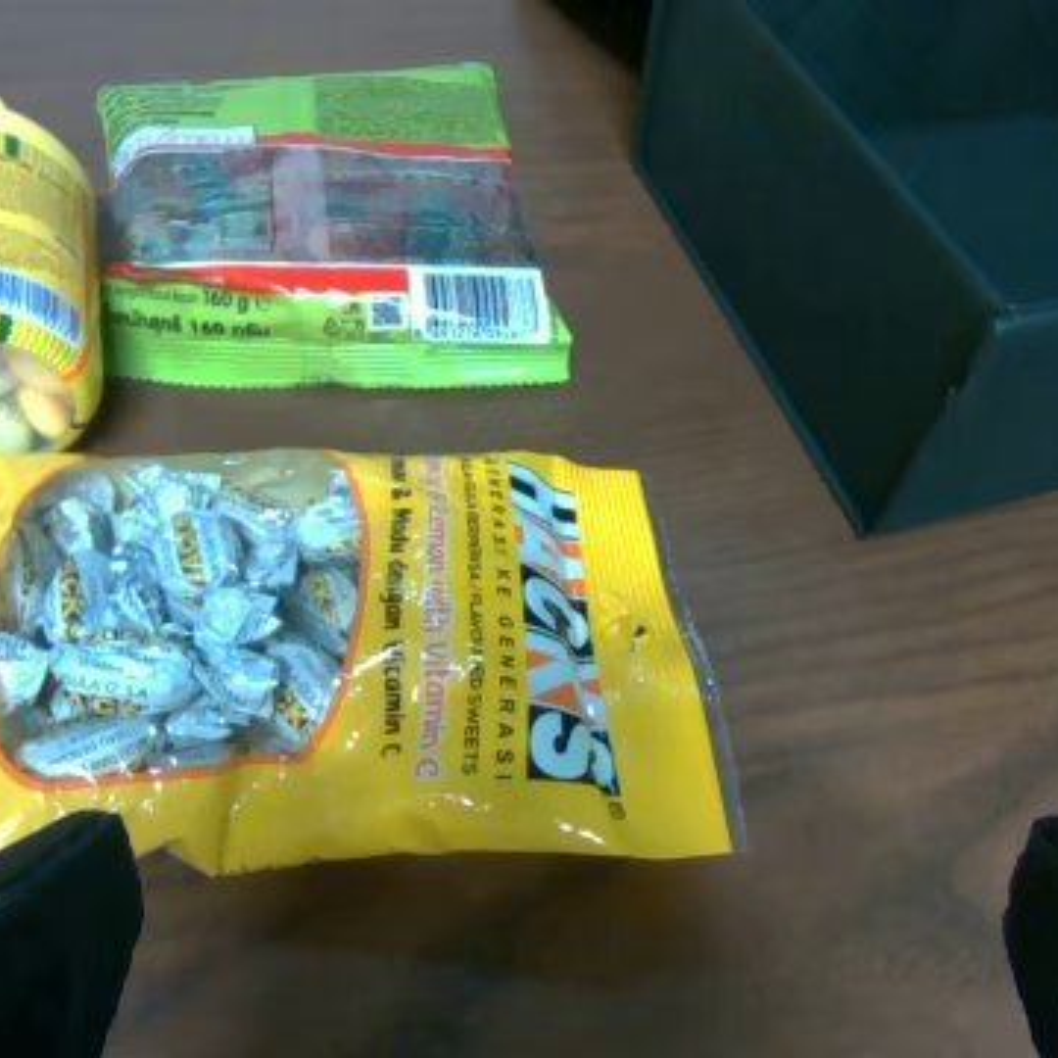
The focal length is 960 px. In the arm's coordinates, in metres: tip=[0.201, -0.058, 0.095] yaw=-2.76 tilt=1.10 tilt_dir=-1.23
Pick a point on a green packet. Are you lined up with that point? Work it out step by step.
Green packet: at (318, 263)
Going straight down, the gripper lands at: (510, 1049)
Offset right in the image ≈ -0.063 m
Offset up in the image ≈ 0.190 m
Image right, in the arm's axes = (cos(yaw), sin(yaw)) = (cos(-2.76), sin(-2.76)) = (-0.928, -0.372)
Image up, in the arm's axes = (-sin(yaw), cos(yaw)) = (0.372, -0.928)
Move = offset right · image right + offset up · image up = -0.063 · (-0.928, -0.372) + 0.190 · (0.372, -0.928) = (0.129, -0.153) m
Goal = tip + move = (0.201, -0.058) + (0.129, -0.153) = (0.330, -0.211) m
Distance to move = √(0.129² + (-0.153)²) = 0.200 m
Lined up (within 0.02 m)? 0.200 ≥ 0.02, so no
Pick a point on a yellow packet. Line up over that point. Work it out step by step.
Yellow packet: at (312, 656)
Going straight down, the gripper lands at: (510, 1049)
Offset right in the image ≈ -0.044 m
Offset up in the image ≈ 0.067 m
Image right, in the arm's axes = (cos(yaw), sin(yaw)) = (cos(-2.76), sin(-2.76)) = (-0.928, -0.372)
Image up, in the arm's axes = (-sin(yaw), cos(yaw)) = (0.372, -0.928)
Move = offset right · image right + offset up · image up = -0.044 · (-0.928, -0.372) + 0.067 · (0.372, -0.928) = (0.066, -0.046) m
Goal = tip + move = (0.201, -0.058) + (0.066, -0.046) = (0.267, -0.104) m
Distance to move = √(0.066² + (-0.046)²) = 0.080 m
Lined up already (within 0.02 m)? 0.080 ≥ 0.02, so no
